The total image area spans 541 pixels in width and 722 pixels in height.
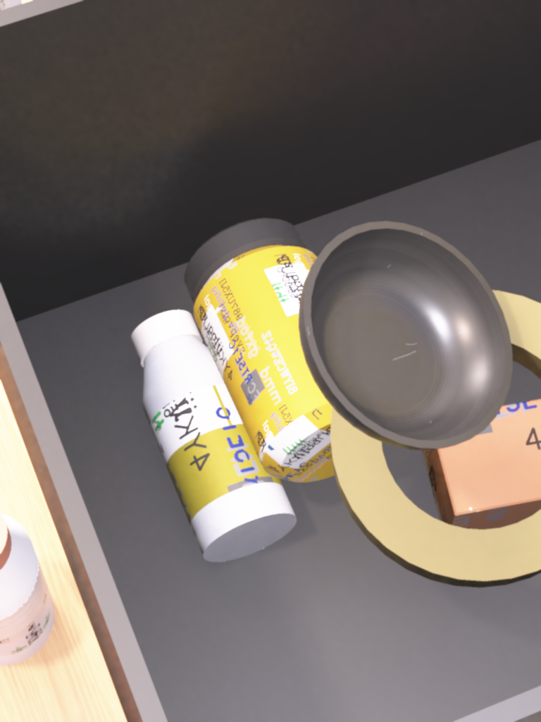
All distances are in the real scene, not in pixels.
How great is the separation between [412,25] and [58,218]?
17.3 cm

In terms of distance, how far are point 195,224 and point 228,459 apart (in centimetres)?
12.3

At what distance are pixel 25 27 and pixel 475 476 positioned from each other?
0.270m

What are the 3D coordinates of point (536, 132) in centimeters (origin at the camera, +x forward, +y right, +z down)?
(82.2, 13.2, -11.3)

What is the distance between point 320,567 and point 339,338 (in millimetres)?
144

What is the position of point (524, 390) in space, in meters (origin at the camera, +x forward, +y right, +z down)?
(0.771, 0.118, 0.014)

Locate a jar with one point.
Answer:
[263, 342]

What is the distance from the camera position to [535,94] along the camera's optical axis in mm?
788

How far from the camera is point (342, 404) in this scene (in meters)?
0.591

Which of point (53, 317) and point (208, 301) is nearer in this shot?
point (208, 301)

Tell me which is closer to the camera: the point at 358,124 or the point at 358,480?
the point at 358,480

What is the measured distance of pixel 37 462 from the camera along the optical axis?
24.60 inches

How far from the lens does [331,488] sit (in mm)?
749

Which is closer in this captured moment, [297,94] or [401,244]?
[401,244]

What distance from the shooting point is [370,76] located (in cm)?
71.6

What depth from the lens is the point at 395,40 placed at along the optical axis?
2.294 feet

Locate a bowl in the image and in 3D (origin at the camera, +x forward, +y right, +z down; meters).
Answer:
(404,337), at (0.643, 0.052, -0.009)

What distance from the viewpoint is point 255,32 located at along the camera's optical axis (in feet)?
2.147

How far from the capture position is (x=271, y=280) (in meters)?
0.701
